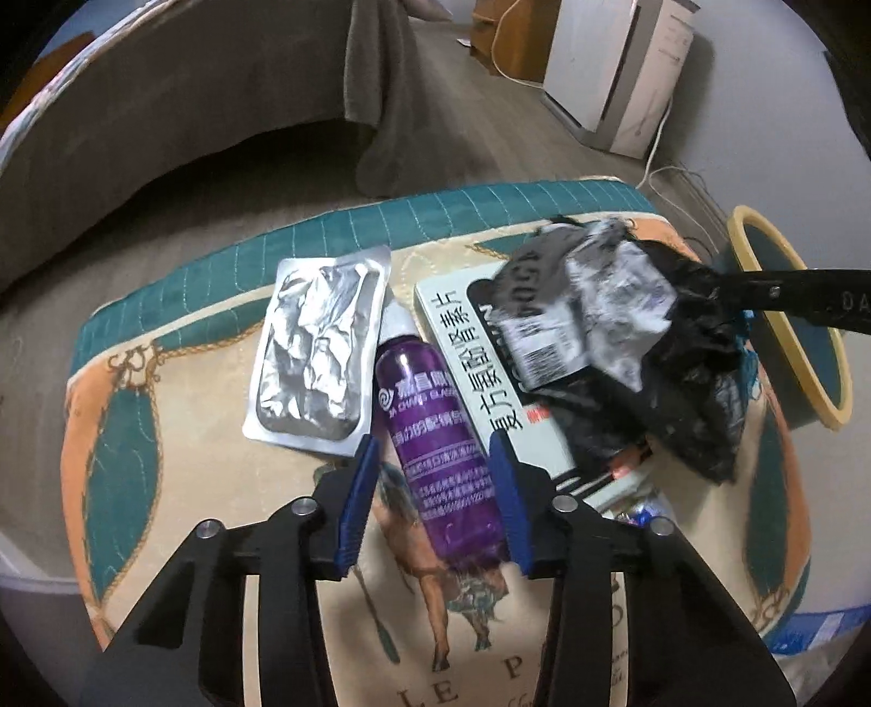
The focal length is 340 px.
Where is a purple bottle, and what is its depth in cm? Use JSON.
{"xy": [440, 455], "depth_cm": 11.9}
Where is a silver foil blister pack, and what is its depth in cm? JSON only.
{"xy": [310, 394], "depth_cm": 13.2}
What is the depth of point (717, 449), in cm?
9.4
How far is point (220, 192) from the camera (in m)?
0.55
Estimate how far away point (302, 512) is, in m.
0.07
